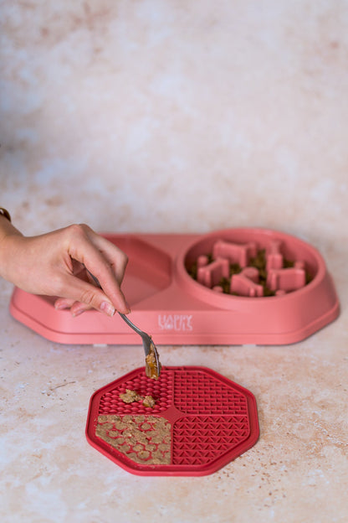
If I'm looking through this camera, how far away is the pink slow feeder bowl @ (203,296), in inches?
Roughly 47 in.
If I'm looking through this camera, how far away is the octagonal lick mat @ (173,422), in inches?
Roughly 41 in.
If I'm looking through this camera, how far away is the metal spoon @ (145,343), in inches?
Roughly 44 in.
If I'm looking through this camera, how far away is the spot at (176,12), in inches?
Roughly 52 in.
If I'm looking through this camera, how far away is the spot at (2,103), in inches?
Roughly 54 in.
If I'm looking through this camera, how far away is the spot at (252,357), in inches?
Roughly 45 in.
